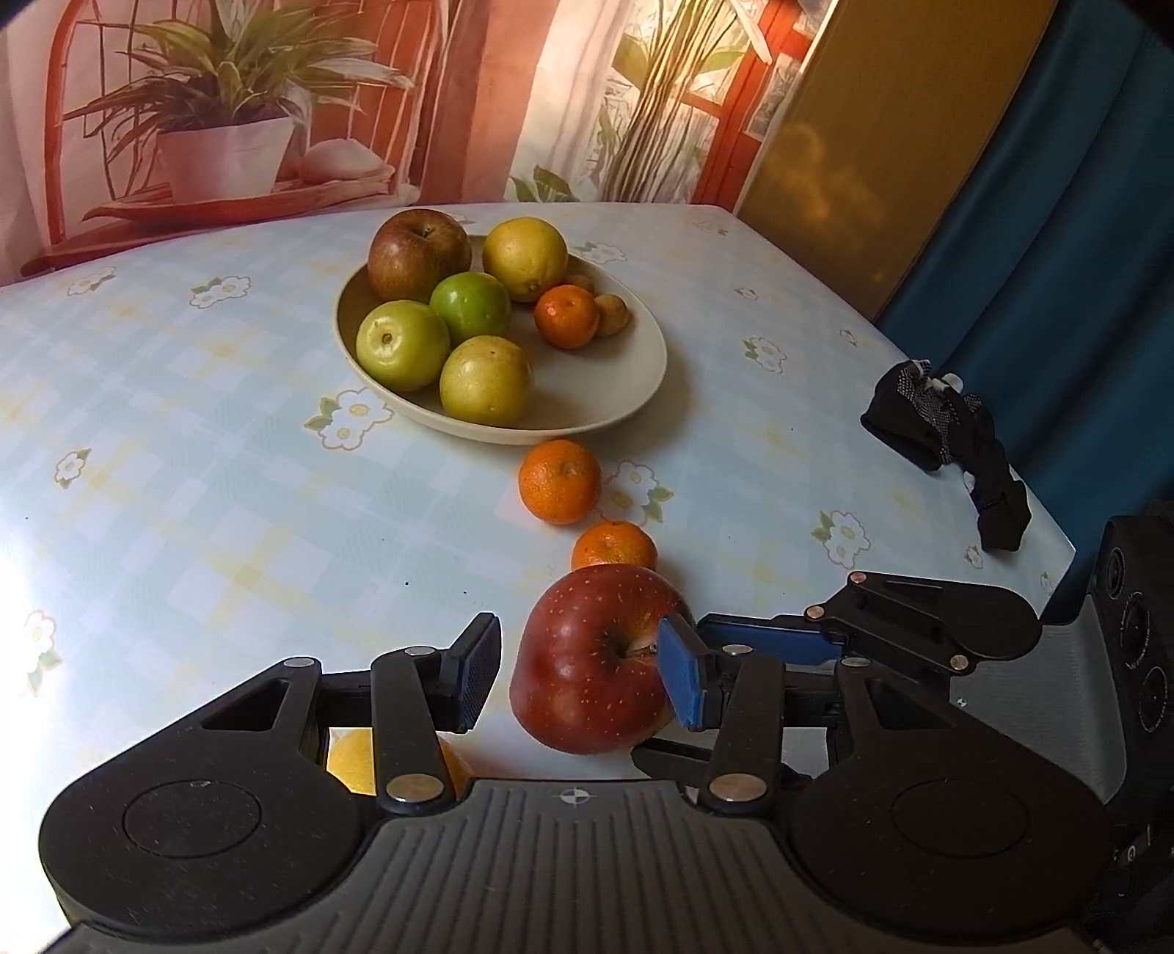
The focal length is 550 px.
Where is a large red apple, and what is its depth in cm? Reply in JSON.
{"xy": [585, 687], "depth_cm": 14.4}
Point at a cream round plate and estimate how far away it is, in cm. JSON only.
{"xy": [596, 385], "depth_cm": 31.5}
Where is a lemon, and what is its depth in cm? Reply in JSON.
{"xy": [523, 253], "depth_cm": 31.2}
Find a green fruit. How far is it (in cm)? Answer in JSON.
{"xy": [401, 343], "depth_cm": 24.6}
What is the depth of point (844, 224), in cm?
72.3
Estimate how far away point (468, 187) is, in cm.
55.9
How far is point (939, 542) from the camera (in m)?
0.328
